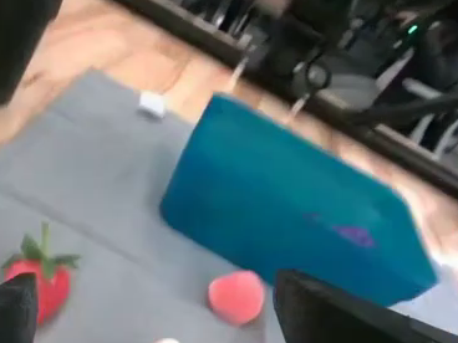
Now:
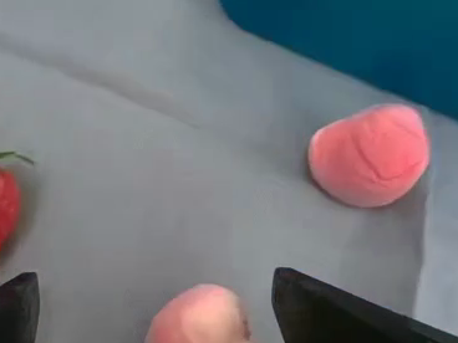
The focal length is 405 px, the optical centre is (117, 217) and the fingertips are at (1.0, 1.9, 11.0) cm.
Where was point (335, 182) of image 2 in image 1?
[221, 307]
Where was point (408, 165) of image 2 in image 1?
[253, 300]
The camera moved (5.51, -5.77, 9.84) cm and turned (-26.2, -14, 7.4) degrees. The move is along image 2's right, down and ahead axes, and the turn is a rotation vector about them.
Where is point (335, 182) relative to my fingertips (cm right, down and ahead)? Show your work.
In image 1: (221, 307)
Lens distortion: small
Corrected for the turn = (221, 307) rotated by (26.2, 14, -7.4) degrees = (339, 94)
Parallax in y = 94 − 182 = -88 px
Pixels from centre = 94 − 217 = -123 px
Depth = (focal length × move down − pixels from centre × move ahead) / parallax = (405 × (-5.77) − (-123) × 9.84) / (-88) = (-2336.85 − (-1210.32)) / (-88) = -1126.53 / (-88) = 12.8 cm
Right of the camera = (x − centre x) × depth / focal length = (335 − 117) × 12.8 / 405 = 6.9 cm
Down from the camera = (y − centre y) × depth / focal length = (182 − 217) × 12.8 / 405 = -1.1 cm
From the fingertips = (right, down, depth) − fingertips = (6.9, -1.1, 12.8) − (1.0, 1.9, 11.0) = (5.9, -3.0, 1.8) cm
Would closing now pinch that exact spot? no
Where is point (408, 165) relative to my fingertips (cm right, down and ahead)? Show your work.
In image 1: (253, 300)
Lens distortion: small
Corrected for the turn = (253, 300) rotated by (26.2, 14, -7.4) degrees = (380, 81)
Parallax in y = 81 − 165 = -84 px
Pixels from centre = 81 − 217 = -136 px
Depth = (focal length × move down − pixels from centre × move ahead) / parallax = (405 × (-5.77) − (-136) × 9.84) / (-84) = (-2336.85 − (-1338.24)) / (-84) = -998.61 / (-84) = 11.9 cm
Right of the camera ≈ 8.7 cm
Down from the camera ≈ -1.5 cm
From the fingertips = (right, down, depth) − fingertips = (8.7, -1.5, 11.9) − (1.0, 1.9, 11.0) = (7.7, -3.4, 0.9) cm
Would closing now pinch that exact spot? no
